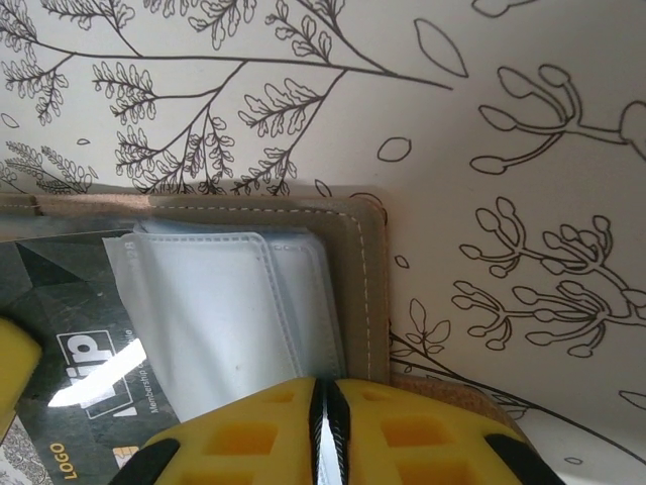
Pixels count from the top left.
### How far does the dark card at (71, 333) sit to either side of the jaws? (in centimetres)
left: 7.2

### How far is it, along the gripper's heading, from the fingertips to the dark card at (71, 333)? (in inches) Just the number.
0.8

